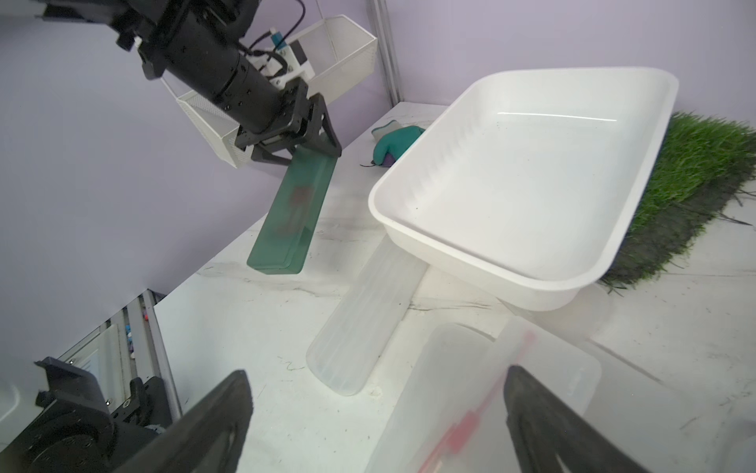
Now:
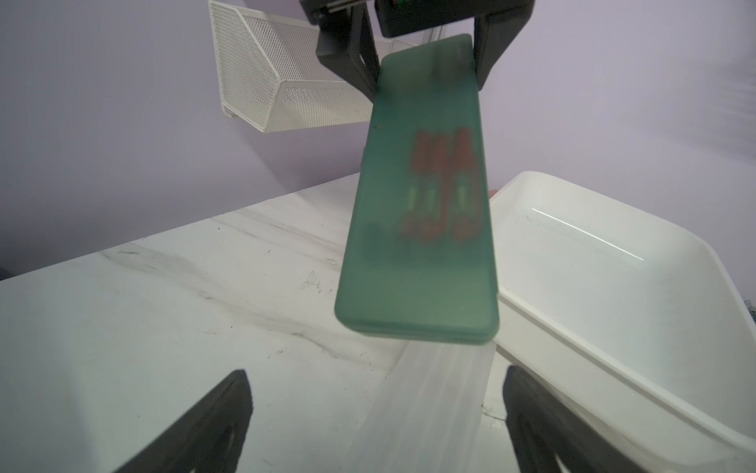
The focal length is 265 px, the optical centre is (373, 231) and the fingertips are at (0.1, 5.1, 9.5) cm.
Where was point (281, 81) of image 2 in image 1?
[222, 137]
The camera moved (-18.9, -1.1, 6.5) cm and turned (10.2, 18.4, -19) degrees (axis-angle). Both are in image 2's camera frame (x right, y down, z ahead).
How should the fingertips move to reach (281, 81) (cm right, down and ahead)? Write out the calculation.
Match in image 1: (222, 137)
Lens distortion: small
With the camera's turn undone = (222, 137) rotated by (-10.2, -18.4, 19) degrees = (142, 104)
Shift in x = 142 - 281 = -139 px
Pixels from centre = 142 - 373 = -231 px
Depth = (focal length * move right - pixels from centre * move ahead) / shift = (265 * (-18.9) - (-231) * 6.5) / (-139) = (-5008.5 - (-1501.5)) / (-139) = -3507 / (-139) = 25.2 cm
Right of the camera ~ -8.7 cm
Down from the camera ~ -13.2 cm
Offset = (right, down, depth) - fingertips = (-8.7, -13.2, 25.2) - (0.1, 5.1, 9.5) = (-8.8, -18.3, 15.7) cm
If I closed now, would that point be between the fingertips? no
